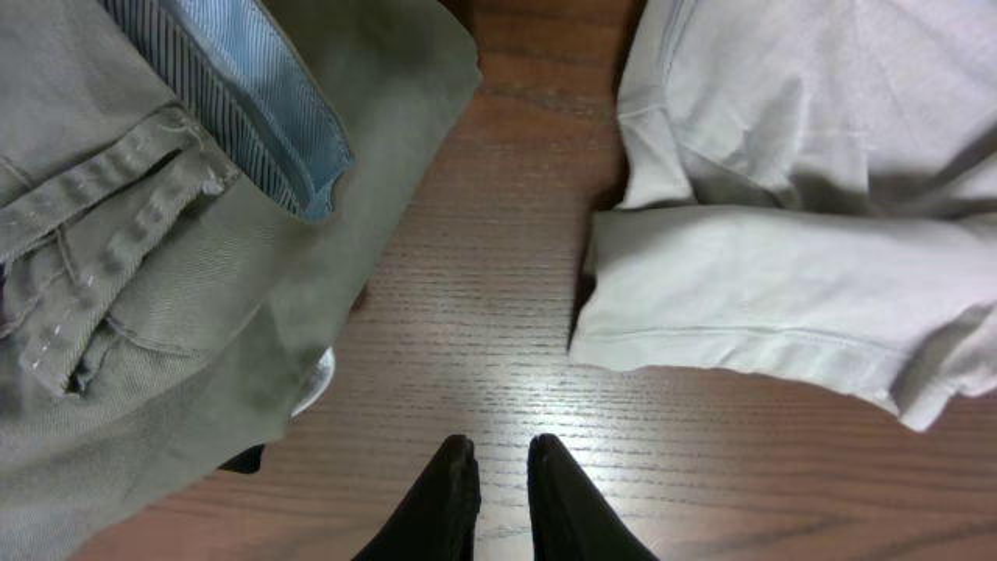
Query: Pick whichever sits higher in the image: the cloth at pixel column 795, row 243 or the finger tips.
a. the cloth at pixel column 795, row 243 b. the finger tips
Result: a
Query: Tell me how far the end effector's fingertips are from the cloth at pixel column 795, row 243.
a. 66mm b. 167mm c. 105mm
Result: b
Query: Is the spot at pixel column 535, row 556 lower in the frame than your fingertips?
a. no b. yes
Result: b
